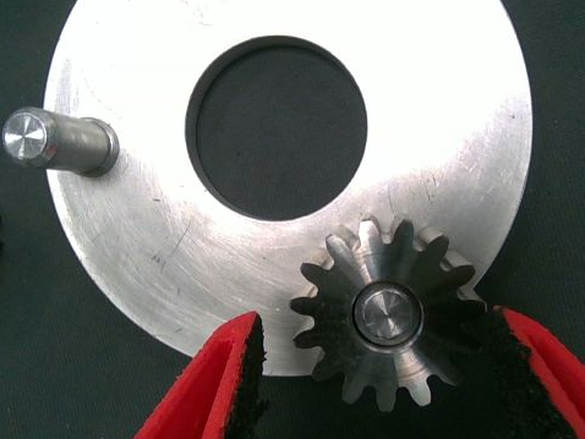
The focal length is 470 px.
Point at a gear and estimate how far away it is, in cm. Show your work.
Pixel: (392, 307)
Edge pixels: (371, 385), (409, 222)
Apparent span = √((409 - 371)² + (385 - 222)²) = 167 px
Physical span ≈ 3.4 cm
Distance = focal length × physical span / apparent span = 470 × 3.4 / 167 = 9.6 cm
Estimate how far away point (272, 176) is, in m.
0.13
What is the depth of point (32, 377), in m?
0.14
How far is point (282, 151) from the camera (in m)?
0.13
